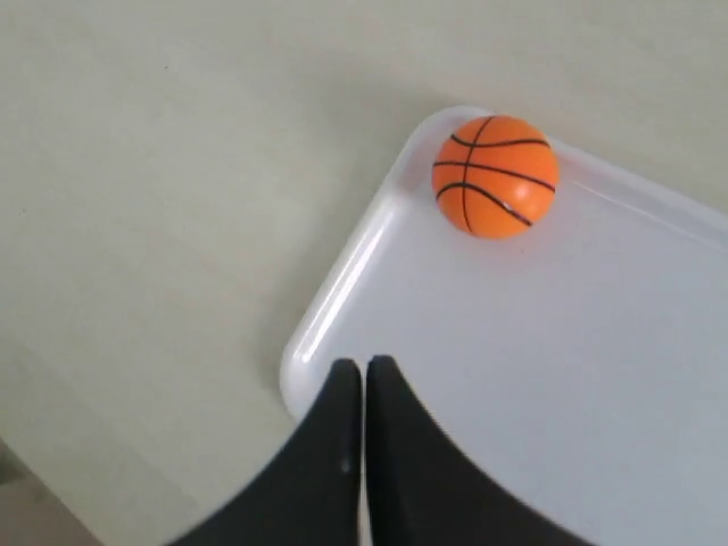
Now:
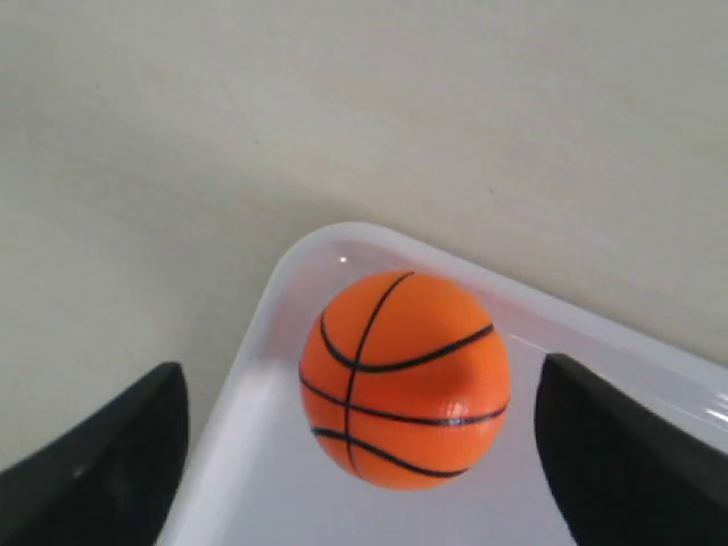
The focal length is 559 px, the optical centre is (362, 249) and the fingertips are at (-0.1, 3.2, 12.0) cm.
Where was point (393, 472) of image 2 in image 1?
[487, 206]
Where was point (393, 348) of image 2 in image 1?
[494, 139]
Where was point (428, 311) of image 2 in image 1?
[513, 126]
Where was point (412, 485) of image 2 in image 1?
[498, 231]
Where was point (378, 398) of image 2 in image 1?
[484, 160]
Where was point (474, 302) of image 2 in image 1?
[536, 131]
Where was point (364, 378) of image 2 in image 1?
[478, 150]
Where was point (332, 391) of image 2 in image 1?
[458, 160]
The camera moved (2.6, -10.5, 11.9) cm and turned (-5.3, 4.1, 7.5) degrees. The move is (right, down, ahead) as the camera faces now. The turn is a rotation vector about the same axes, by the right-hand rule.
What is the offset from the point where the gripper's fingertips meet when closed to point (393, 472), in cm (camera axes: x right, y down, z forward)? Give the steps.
In image 1: (487, 206)
Lens distortion: small
Without the rotation = (487, 206) rotated by (5.3, -4.1, -7.5) degrees = (437, 141)
Parallax in y = 141 - 472 = -331 px
Pixels from centre = 141 - 249 = -108 px
Depth = (focal length · move down - pixels from centre · move ahead) / parallax = (559 · (-10.5) - (-108) · 11.9) / (-331) = (-5869.5 - (-1285.2)) / (-331) = -4584.3 / (-331) = 13.8 cm
Right of the camera = (x - centre x) · depth / focal length = (393 - 362) · 13.8 / 559 = 0.8 cm
Down from the camera = (y - centre y) · depth / focal length = (472 - 249) · 13.8 / 559 = 5.5 cm
Offset = (right, down, depth) - fingertips = (0.8, 5.5, 13.8) - (-0.1, 3.2, 12.0) = (0.9, 2.3, 1.8) cm
Between the fingers? no
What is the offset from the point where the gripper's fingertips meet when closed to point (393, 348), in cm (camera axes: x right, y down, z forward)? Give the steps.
In image 1: (494, 139)
Lens distortion: small
Without the rotation = (494, 139) rotated by (5.3, -4.1, -7.5) degrees = (436, 72)
Parallax in y = 72 - 348 = -276 px
Pixels from centre = 72 - 249 = -177 px
Depth = (focal length · move down - pixels from centre · move ahead) / parallax = (559 · (-10.5) - (-177) · 11.9) / (-276) = (-5869.5 - (-2106.3)) / (-276) = -3763.2 / (-276) = 13.6 cm
Right of the camera = (x - centre x) · depth / focal length = (393 - 362) · 13.6 / 559 = 0.8 cm
Down from the camera = (y - centre y) · depth / focal length = (348 - 249) · 13.6 / 559 = 2.4 cm
Offset = (right, down, depth) - fingertips = (0.8, 2.4, 13.6) - (-0.1, 3.2, 12.0) = (0.9, -0.8, 1.6) cm
Between the fingers? no
